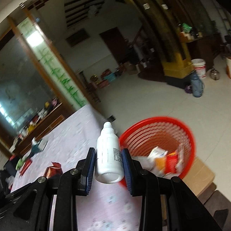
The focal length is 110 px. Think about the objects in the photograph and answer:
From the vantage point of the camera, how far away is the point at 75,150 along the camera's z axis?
0.43 m

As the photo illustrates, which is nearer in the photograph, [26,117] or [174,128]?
[174,128]

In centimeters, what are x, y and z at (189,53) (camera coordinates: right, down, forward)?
(134.1, -112.2, 138.7)

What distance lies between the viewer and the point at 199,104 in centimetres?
119.9

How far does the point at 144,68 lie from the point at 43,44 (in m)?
2.67

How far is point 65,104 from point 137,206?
1.25 metres

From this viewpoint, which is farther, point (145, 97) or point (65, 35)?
point (65, 35)

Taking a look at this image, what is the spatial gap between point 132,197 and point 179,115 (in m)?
1.39

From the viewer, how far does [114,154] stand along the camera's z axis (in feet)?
0.34

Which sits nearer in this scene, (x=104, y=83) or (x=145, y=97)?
(x=145, y=97)

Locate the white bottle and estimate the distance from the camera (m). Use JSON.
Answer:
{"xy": [108, 156], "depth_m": 0.101}

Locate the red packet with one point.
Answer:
(52, 170)

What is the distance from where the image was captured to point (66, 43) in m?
3.54

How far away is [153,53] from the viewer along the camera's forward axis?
2.65 metres

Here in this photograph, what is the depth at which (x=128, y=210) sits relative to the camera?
0.15m

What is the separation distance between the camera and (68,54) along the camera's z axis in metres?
3.76

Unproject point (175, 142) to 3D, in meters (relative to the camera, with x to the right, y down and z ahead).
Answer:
(0.178, 0.073, 0.278)

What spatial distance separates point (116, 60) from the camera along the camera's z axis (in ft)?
14.51

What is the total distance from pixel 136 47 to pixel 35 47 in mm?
2540
